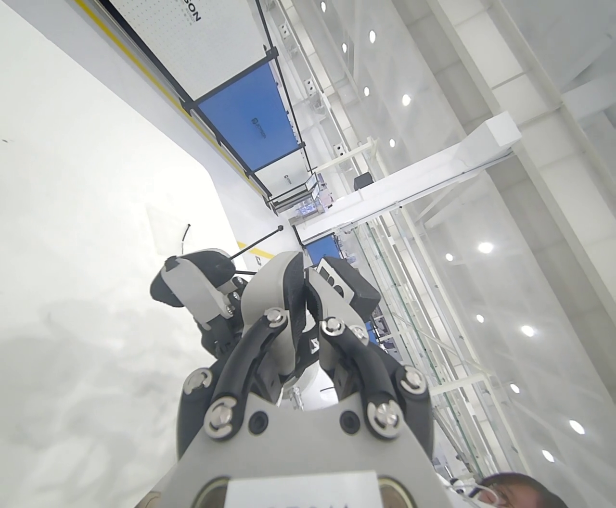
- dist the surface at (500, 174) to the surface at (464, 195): 0.58 m
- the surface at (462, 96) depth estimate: 2.52 m
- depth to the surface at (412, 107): 3.19 m
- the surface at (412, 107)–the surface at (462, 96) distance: 0.79 m
